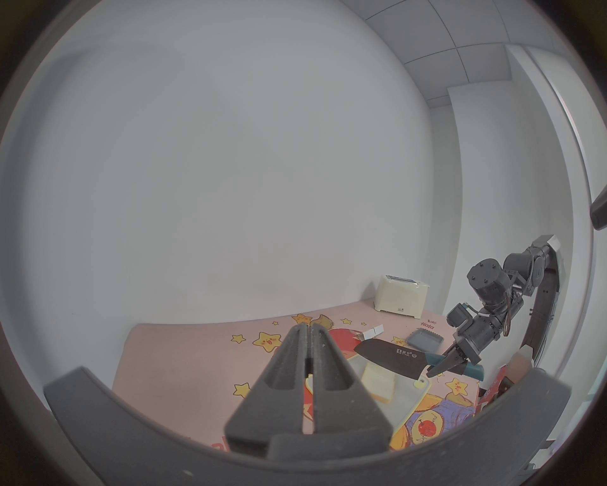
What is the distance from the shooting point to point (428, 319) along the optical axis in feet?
2.03

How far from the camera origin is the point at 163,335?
11.26 inches

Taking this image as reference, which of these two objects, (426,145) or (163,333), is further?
(426,145)

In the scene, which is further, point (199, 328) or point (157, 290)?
point (199, 328)

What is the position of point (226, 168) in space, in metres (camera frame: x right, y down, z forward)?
(-0.199, -0.194, 0.385)

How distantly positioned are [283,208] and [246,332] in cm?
37.3

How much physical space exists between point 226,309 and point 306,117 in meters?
0.67

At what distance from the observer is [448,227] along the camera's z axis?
125.0 centimetres

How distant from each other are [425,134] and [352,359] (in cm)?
188.6

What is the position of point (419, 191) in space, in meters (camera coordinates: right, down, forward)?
(0.937, -0.408, 1.120)

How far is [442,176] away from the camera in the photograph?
1.29 metres

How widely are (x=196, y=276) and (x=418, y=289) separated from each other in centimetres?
84.3

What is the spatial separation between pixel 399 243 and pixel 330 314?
696mm

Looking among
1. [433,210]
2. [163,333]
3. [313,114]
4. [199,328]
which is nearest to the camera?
[163,333]

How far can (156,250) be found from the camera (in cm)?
31.2

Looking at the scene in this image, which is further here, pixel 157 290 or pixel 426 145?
pixel 426 145

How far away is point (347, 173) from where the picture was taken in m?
0.63

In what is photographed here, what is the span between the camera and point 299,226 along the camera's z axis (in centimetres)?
53.7

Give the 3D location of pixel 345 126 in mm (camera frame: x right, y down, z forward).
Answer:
(176, -487, 593)

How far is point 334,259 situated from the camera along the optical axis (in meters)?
0.65

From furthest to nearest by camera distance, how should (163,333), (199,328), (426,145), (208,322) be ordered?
(426,145), (208,322), (199,328), (163,333)

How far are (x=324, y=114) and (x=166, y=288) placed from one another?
2.510ft

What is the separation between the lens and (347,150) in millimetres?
618
